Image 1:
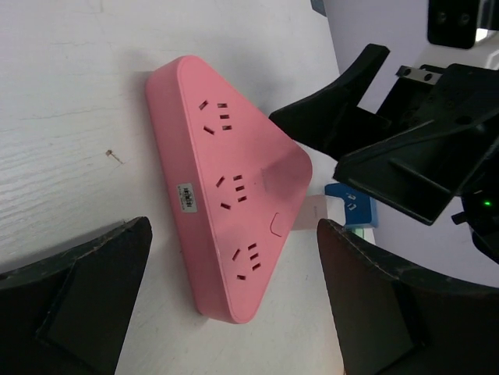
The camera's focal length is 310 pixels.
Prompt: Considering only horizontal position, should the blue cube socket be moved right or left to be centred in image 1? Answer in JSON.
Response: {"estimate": "left"}

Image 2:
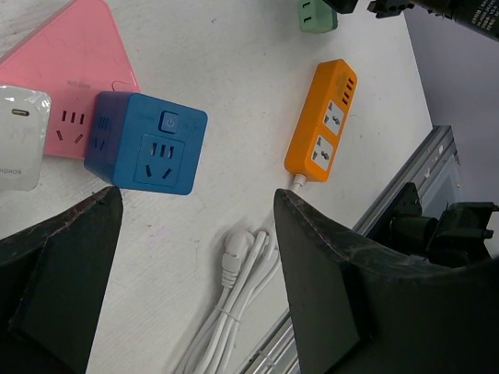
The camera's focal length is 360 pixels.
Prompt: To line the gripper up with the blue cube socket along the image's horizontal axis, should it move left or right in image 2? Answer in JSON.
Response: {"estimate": "left"}

